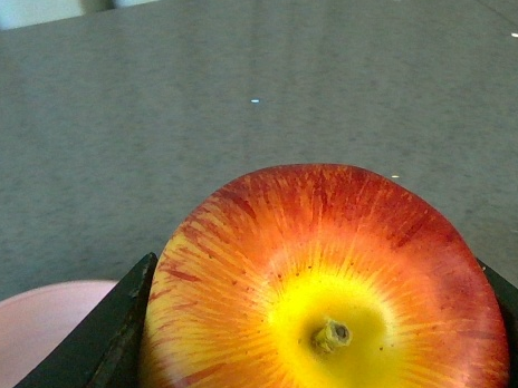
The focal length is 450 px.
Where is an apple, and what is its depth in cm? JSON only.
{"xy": [319, 298], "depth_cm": 7.4}
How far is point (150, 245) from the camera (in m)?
0.306
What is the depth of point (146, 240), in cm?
30.9
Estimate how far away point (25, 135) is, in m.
0.370
